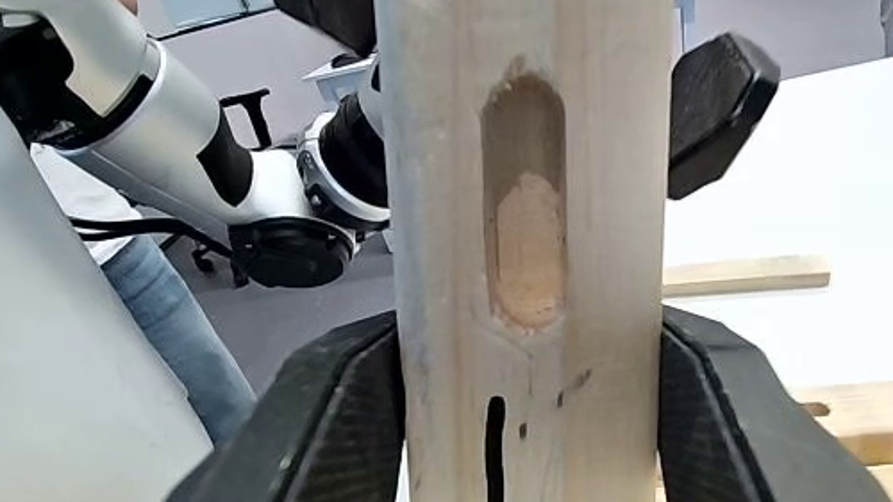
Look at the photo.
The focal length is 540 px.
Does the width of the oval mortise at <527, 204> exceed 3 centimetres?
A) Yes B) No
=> B
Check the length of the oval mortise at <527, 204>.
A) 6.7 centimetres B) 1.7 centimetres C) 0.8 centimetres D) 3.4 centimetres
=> D
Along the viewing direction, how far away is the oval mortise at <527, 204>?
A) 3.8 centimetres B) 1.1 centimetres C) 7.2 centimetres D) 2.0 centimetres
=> C
